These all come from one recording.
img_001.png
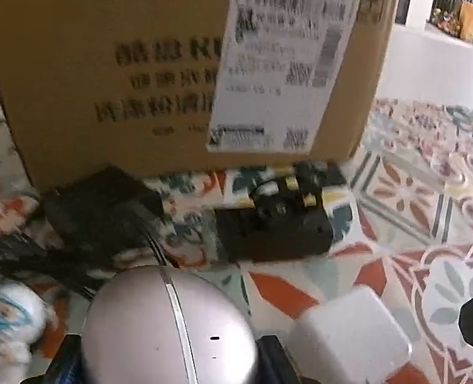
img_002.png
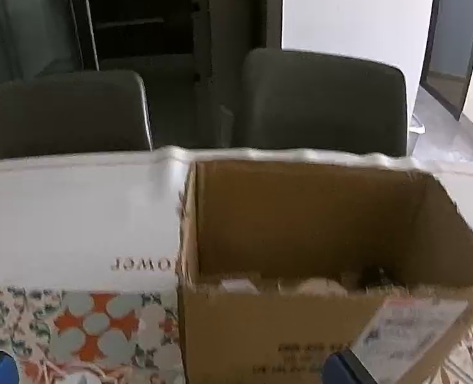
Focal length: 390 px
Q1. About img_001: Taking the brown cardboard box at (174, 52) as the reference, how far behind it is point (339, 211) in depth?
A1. 5.8 centimeters.

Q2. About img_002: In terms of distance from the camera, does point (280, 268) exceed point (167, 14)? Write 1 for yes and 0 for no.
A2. 0

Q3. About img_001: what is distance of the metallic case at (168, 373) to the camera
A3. 8.7 centimeters.

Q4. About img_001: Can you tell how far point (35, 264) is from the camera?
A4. 16.8 centimeters.

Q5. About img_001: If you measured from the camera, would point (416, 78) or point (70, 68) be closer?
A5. Point (70, 68).

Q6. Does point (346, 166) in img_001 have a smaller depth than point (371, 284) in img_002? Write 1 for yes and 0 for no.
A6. 1

